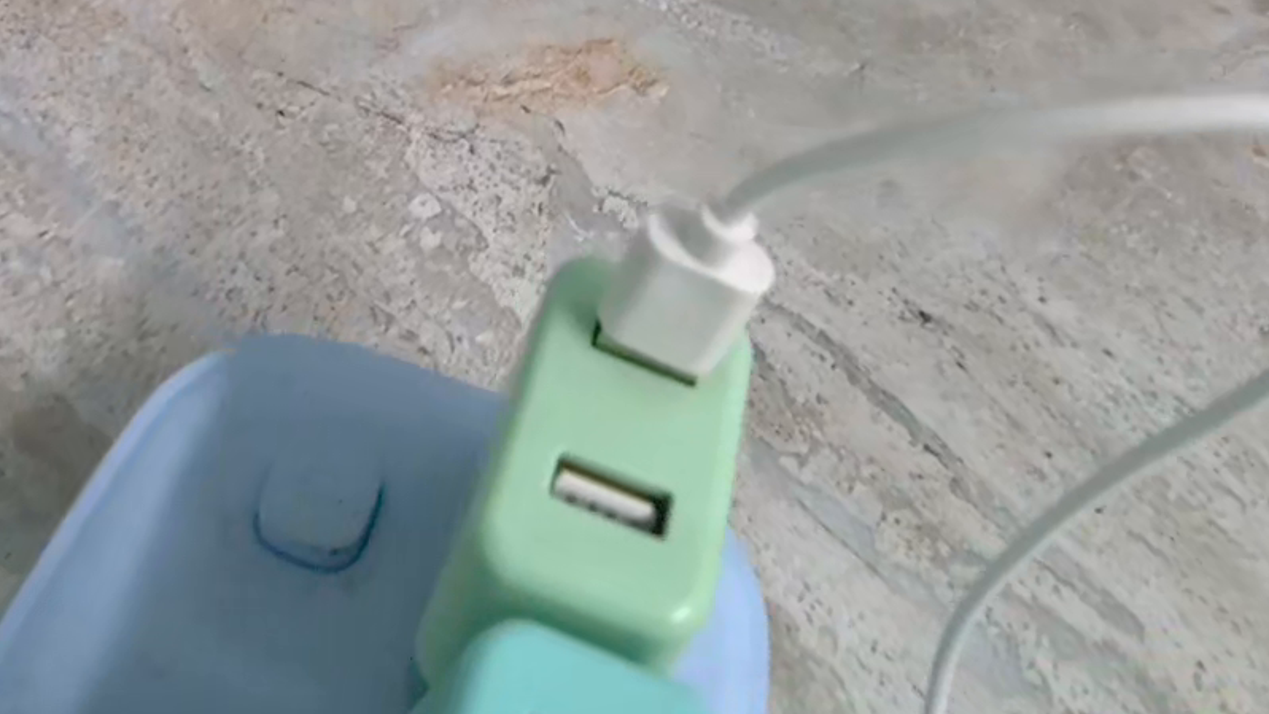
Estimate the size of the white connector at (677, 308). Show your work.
Real span ≈ 1.7 cm
Edges: (650, 364), (724, 216)
Span in pixels = √((724 − 650)² + (364 − 216)²) = 165 px
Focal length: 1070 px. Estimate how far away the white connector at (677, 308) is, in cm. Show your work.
Distance from the camera = focal length × real span / span in pixels = 1070 × 1.7 / 165 = 11.0 cm
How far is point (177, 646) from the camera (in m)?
0.13
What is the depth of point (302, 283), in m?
0.20
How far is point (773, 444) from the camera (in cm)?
20.8
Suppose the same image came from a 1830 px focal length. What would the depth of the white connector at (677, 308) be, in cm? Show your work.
Distance from the camera = focal length × real span / span in pixels = 1830 × 1.7 / 165 = 18.9 cm
